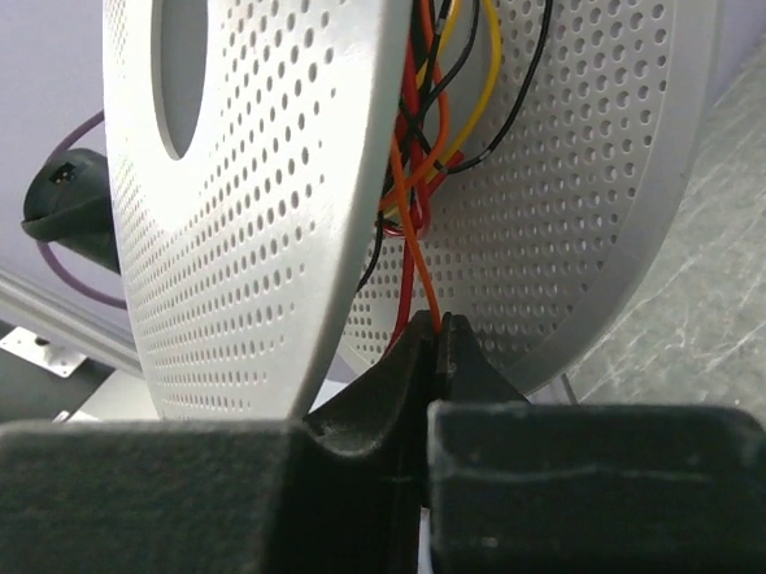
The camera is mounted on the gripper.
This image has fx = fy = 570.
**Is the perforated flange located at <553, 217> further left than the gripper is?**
No

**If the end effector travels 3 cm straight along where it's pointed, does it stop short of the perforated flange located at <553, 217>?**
No

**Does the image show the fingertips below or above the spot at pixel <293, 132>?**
Below

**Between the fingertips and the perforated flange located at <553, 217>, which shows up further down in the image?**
The fingertips

